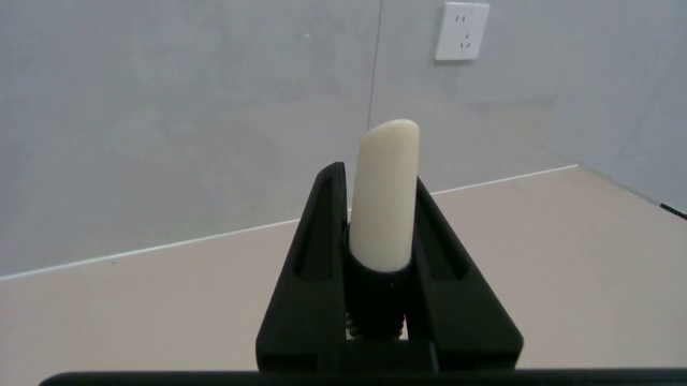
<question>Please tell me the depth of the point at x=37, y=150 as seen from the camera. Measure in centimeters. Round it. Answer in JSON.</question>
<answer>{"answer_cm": 38}</answer>
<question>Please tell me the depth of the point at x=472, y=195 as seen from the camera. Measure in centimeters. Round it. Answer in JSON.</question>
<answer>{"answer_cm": 64}</answer>
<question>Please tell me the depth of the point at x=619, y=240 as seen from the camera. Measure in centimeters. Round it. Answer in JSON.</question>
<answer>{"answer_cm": 60}</answer>
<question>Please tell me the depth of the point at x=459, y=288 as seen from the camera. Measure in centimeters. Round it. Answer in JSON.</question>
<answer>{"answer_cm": 7}</answer>
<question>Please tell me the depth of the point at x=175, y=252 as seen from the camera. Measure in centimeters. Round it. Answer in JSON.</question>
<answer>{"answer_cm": 50}</answer>
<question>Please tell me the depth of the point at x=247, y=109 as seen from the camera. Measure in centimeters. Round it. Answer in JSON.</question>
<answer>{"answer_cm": 44}</answer>
